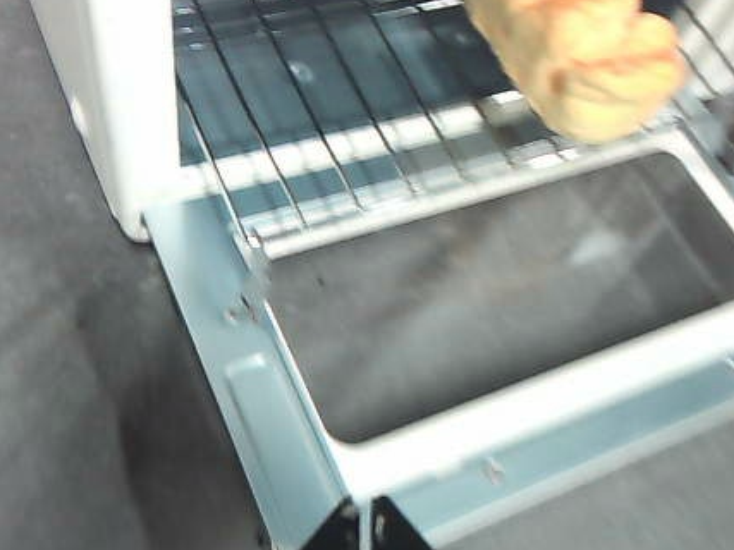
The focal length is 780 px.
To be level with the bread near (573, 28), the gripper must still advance 8.8 inches.
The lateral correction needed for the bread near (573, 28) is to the right.
